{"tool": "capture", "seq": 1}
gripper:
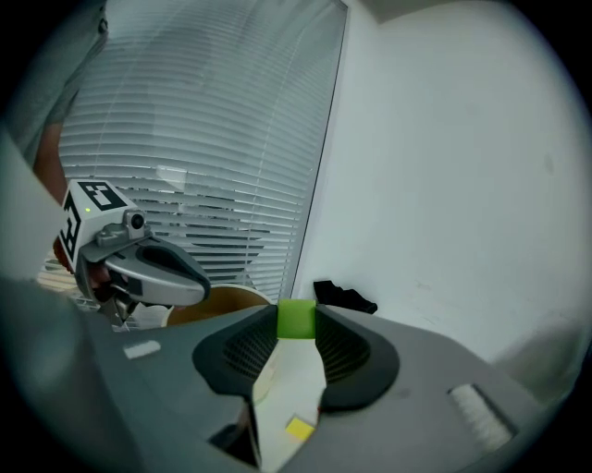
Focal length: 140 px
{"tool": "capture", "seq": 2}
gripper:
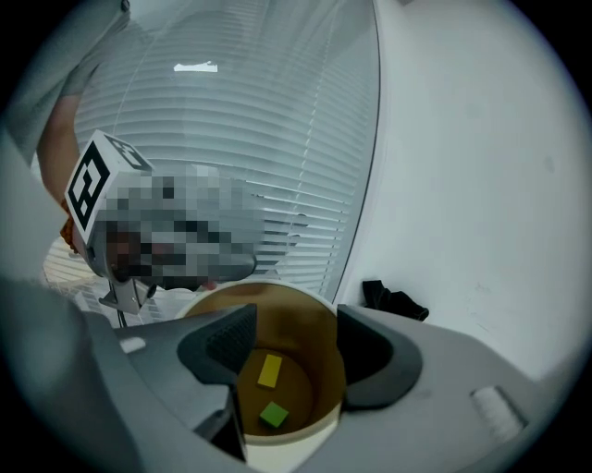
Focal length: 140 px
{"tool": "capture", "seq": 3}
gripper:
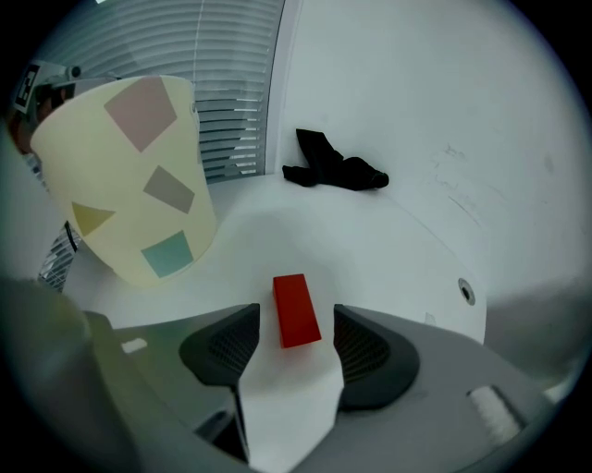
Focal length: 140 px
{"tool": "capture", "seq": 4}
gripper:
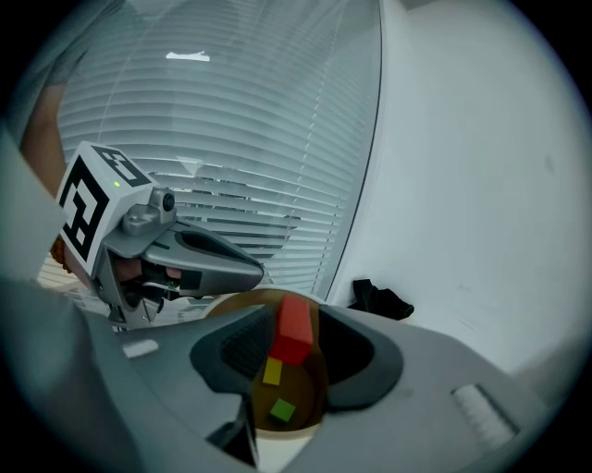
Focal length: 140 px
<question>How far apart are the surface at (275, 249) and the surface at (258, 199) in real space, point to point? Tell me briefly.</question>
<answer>4.6 in or so.</answer>
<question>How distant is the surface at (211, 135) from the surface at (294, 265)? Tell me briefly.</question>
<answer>Around 12.8 in.</answer>
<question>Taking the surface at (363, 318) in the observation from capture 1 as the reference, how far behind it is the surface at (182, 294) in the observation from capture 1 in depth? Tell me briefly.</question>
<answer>It's 0.9 in deeper.</answer>
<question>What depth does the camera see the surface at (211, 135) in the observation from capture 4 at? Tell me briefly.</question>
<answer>It's roughly 6.9 in from the lens.</answer>
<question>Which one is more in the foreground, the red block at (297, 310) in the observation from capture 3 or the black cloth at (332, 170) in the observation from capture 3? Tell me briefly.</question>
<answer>It's the red block.</answer>
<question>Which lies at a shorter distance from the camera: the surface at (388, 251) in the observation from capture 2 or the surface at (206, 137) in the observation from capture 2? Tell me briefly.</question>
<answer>That would be the surface at (206, 137) in the observation from capture 2.</answer>
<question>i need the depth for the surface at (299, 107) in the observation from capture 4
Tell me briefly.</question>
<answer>Depth: 8.6 in.</answer>
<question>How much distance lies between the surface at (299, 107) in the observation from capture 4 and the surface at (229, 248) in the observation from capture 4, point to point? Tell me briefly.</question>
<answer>approx 11.2 in</answer>
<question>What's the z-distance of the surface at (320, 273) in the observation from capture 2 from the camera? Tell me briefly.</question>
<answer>That's 14.8 in.</answer>
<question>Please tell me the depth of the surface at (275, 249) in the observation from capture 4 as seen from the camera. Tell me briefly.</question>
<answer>12.2 in or so.</answer>
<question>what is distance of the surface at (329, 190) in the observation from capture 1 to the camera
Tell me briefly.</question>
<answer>The camera is 16.3 in from the surface at (329, 190) in the observation from capture 1.</answer>
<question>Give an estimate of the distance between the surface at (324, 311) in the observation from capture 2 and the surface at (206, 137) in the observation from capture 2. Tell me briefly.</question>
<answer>Approximately 12.9 in.</answer>
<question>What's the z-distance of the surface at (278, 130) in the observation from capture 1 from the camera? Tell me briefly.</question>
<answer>12.4 in or so.</answer>
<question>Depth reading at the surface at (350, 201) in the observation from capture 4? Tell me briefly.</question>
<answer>Depth: 13.7 in.</answer>
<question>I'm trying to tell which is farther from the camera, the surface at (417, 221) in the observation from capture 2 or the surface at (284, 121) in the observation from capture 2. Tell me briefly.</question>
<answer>The surface at (417, 221) in the observation from capture 2 sits farther back.</answer>
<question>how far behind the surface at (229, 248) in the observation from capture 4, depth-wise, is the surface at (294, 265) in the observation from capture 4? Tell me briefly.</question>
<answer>8.9 in more distance.</answer>
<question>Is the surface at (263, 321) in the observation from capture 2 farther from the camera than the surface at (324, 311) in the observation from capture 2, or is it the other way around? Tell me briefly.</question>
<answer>The surface at (263, 321) in the observation from capture 2 is farther.</answer>
